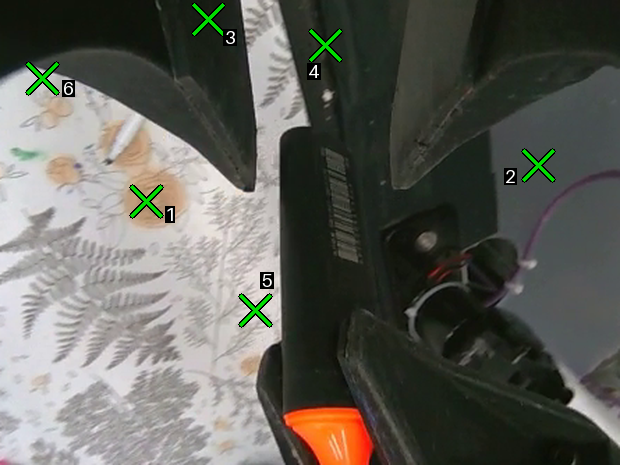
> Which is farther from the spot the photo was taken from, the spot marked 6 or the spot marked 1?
spot marked 1
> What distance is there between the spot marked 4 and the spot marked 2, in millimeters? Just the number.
234
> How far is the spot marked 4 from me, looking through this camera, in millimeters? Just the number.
357
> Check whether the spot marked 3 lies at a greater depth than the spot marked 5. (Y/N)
N.
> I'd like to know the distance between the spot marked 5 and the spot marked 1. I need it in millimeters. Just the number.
129
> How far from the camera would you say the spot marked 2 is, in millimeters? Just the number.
478
